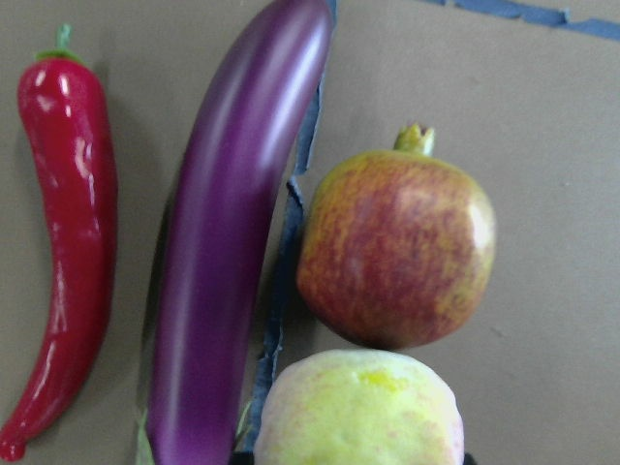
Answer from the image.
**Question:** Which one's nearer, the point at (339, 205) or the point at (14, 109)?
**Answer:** The point at (339, 205).

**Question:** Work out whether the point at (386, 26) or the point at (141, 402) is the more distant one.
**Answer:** The point at (386, 26).

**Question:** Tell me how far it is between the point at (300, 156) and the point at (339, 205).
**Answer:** ~7.5 centimeters.

